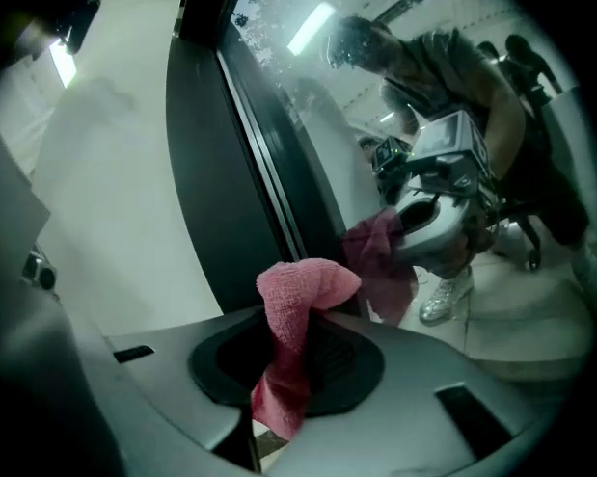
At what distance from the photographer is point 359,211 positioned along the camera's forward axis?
0.997ft

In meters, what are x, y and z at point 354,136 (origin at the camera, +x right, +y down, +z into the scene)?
(0.174, -0.312, 0.377)

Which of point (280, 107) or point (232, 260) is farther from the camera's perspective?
point (280, 107)

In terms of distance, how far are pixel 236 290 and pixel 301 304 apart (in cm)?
8.9

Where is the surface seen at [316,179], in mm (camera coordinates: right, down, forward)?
(29, -91, 215)

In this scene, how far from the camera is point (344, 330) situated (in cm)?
6.2

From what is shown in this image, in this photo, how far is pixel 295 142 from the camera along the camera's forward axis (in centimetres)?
20.1

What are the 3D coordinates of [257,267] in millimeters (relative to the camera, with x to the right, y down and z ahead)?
(-44, 31, 151)

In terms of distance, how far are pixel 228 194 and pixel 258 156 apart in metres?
0.064

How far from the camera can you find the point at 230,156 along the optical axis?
0.480 ft

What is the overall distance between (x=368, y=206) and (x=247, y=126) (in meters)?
0.311

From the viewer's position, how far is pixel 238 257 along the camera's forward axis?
5.59 inches

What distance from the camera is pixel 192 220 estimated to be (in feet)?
0.399

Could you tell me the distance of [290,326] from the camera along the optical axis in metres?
0.077

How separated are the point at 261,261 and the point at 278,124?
20.1 centimetres

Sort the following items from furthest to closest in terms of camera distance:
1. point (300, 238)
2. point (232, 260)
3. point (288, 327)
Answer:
point (300, 238), point (232, 260), point (288, 327)

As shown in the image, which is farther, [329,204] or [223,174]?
[329,204]

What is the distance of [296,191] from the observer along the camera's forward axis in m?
0.188

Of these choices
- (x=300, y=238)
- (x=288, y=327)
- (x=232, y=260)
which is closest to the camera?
(x=288, y=327)

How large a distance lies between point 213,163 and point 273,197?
79 mm

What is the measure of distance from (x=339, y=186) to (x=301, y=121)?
0.142m

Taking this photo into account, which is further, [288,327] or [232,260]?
[232,260]

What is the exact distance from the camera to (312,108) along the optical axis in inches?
10.68
